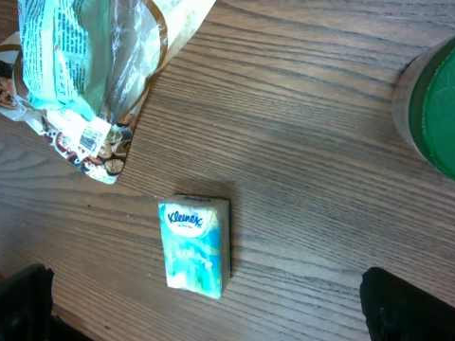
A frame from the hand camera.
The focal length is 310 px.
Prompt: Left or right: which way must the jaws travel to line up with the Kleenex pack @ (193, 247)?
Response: left

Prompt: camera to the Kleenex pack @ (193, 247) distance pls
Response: 234 millimetres

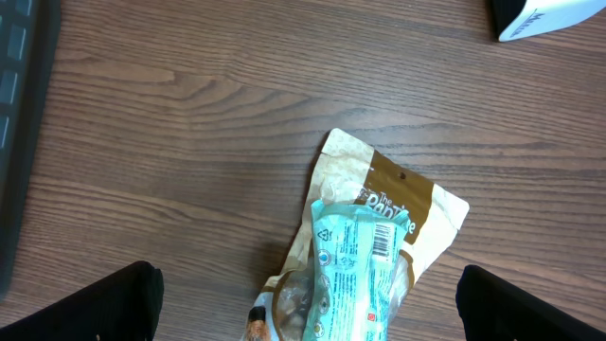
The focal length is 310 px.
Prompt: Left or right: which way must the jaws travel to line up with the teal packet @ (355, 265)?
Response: right

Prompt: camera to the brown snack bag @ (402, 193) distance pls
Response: 267 millimetres

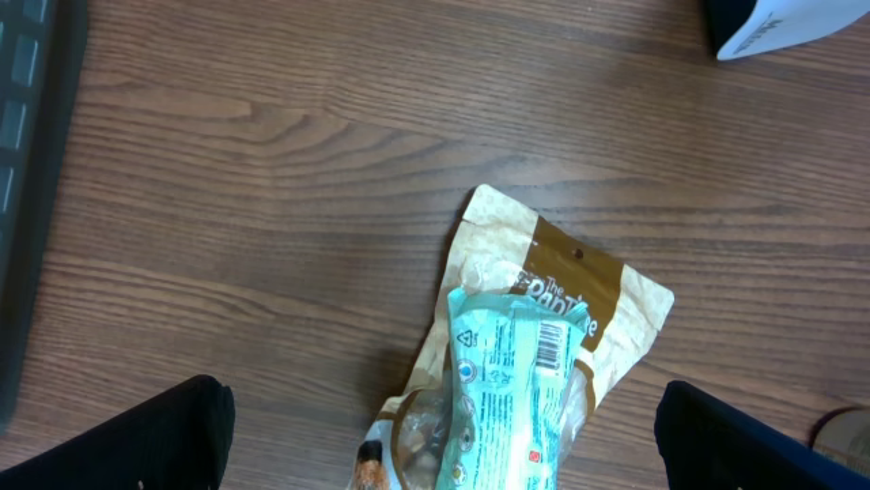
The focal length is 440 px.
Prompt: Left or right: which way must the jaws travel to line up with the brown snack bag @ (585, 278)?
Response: right

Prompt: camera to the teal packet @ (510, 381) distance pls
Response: 239 millimetres

